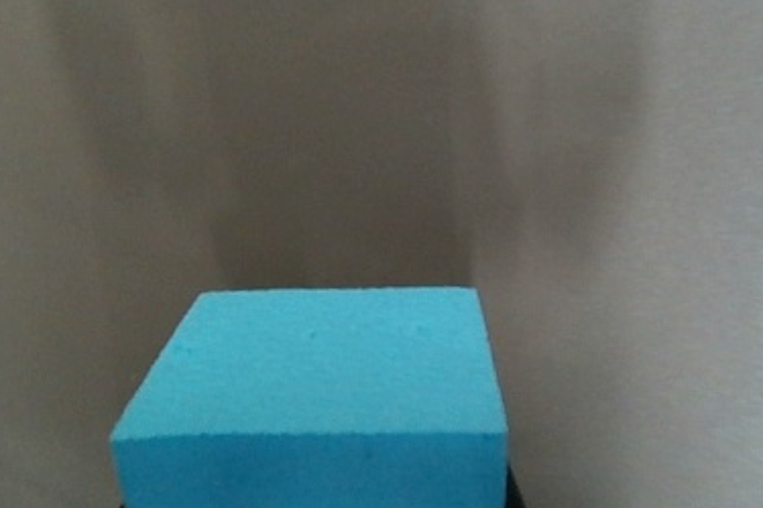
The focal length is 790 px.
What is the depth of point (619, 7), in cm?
17.0
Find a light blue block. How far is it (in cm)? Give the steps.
Location: (308, 443)
Endpoints: (123, 490), (503, 490)
Apparent size = 503 - 123 = 380 px
Real size ≈ 5.7 cm
Distance = focal length × real size / apparent size = 790 × 5.7 / 380 = 11.8 cm
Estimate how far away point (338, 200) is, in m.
0.202
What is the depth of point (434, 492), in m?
0.116
